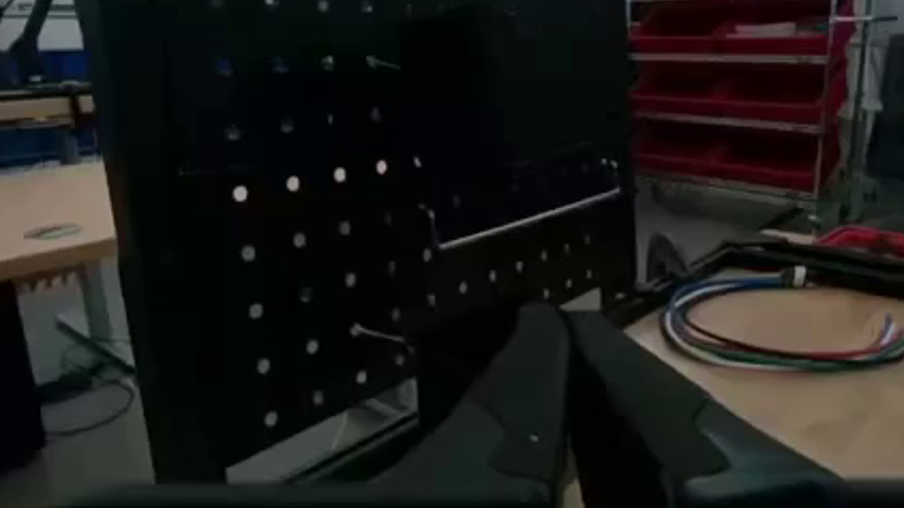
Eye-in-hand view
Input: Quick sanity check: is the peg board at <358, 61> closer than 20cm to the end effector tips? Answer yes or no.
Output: No
